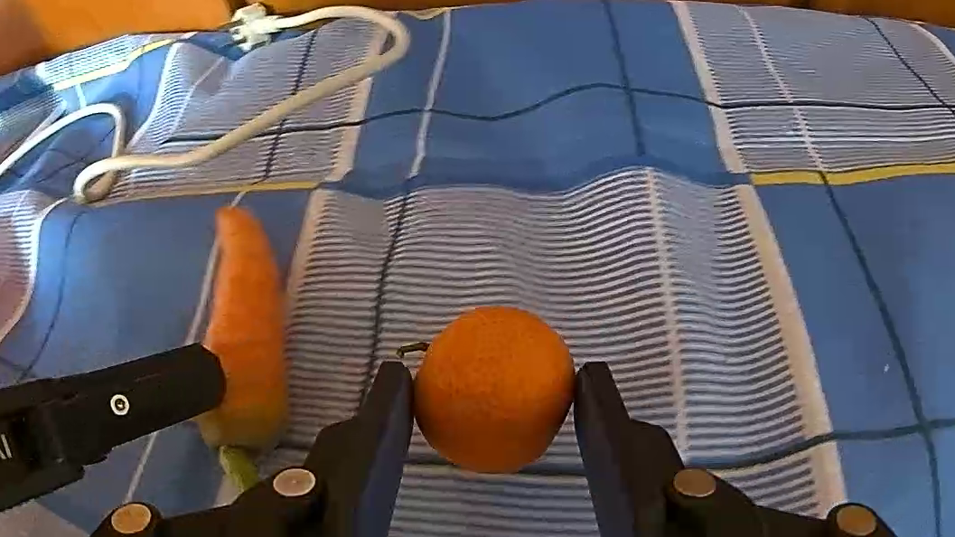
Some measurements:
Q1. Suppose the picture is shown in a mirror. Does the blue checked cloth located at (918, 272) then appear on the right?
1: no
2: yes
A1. 1: no

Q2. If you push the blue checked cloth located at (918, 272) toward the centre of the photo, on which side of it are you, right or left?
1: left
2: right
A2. 2: right

